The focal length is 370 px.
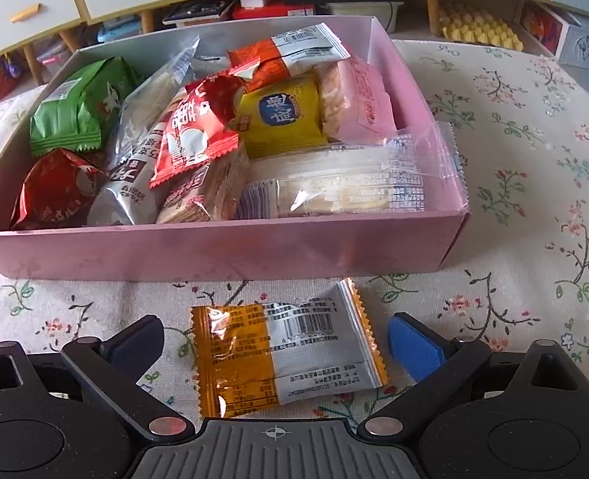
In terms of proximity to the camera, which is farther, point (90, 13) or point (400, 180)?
point (90, 13)

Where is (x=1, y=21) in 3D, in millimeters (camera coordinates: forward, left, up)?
(711, 895, 666)

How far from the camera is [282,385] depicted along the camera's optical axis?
0.132 meters

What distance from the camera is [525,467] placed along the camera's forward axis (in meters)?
0.042

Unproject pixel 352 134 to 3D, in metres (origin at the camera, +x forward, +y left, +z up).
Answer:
(0.181, -0.030, 0.053)

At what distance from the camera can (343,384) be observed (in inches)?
5.23

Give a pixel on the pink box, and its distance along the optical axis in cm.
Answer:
(217, 251), 14.8 cm

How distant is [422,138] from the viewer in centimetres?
16.0

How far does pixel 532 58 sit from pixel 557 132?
0.439 ft

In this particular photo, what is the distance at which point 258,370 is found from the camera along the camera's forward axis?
0.445 feet

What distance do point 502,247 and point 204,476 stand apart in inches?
7.07

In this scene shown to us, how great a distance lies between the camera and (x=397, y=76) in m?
0.207

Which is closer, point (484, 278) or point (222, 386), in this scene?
point (222, 386)

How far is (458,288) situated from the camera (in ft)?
0.533

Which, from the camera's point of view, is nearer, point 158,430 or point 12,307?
point 158,430

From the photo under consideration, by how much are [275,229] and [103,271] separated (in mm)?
90

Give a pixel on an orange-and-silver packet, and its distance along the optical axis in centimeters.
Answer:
(286, 348), 13.9 centimeters

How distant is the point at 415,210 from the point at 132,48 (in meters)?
0.250

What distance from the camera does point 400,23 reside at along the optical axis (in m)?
0.964
